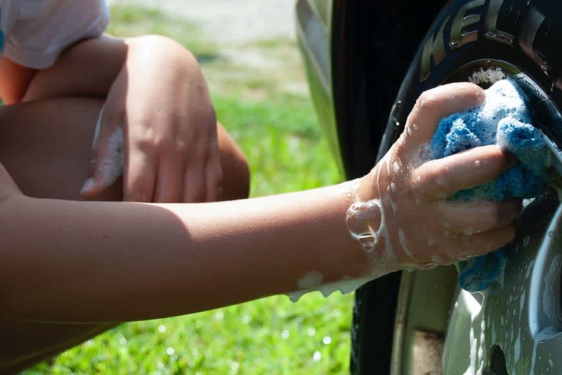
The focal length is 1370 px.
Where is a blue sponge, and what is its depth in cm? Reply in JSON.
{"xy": [510, 184], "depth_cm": 110.3}
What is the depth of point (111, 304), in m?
1.161
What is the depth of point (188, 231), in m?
1.145
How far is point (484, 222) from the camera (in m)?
1.109
